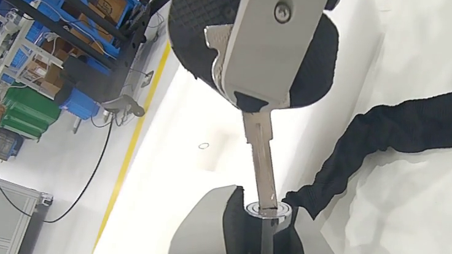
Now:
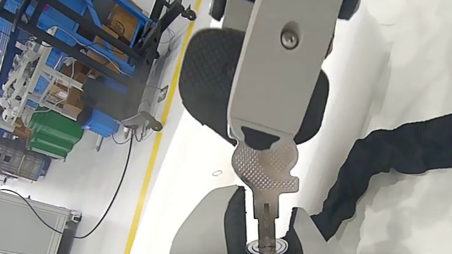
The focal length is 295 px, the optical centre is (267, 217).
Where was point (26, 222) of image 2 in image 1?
out of view
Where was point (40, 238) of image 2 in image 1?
[7, 220]
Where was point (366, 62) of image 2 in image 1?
[360, 43]
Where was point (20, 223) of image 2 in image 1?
out of view
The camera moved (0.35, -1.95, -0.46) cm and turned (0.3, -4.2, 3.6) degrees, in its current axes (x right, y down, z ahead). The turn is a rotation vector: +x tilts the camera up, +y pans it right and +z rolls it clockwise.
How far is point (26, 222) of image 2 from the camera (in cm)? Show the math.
Match in image 1: out of view, so can't triangulate
Depth ≈ 252.7 cm
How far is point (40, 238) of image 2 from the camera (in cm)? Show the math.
Match in image 1: (7, 220)
Lens distortion: too large to triangulate
Depth ≈ 258.9 cm
